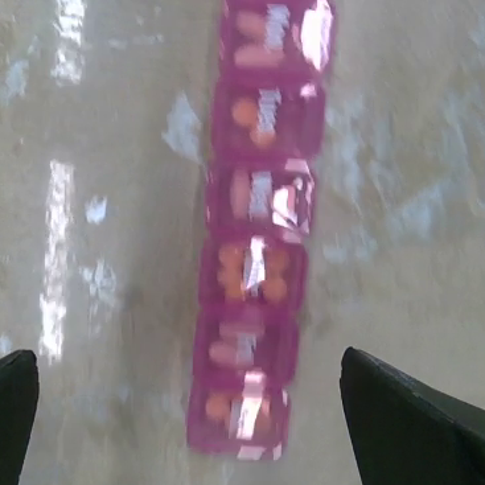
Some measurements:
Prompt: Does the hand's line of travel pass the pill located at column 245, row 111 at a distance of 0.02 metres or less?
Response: No.

